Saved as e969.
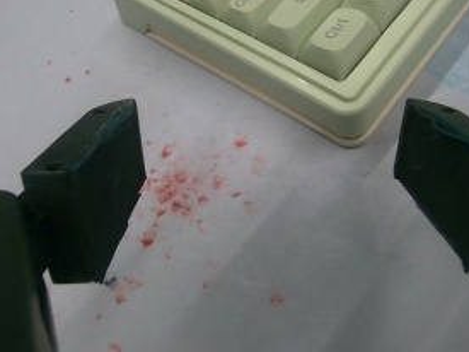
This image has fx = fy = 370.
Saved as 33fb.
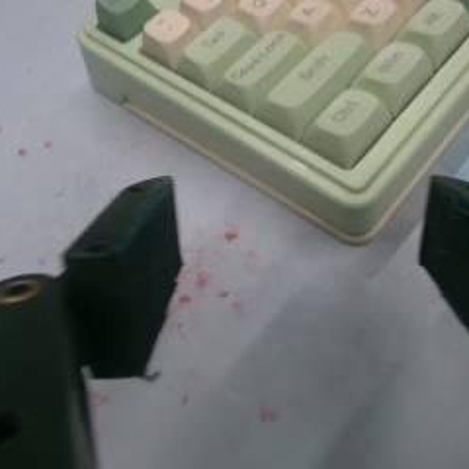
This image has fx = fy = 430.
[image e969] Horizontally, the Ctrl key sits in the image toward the right.
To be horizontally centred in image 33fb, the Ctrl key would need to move left.
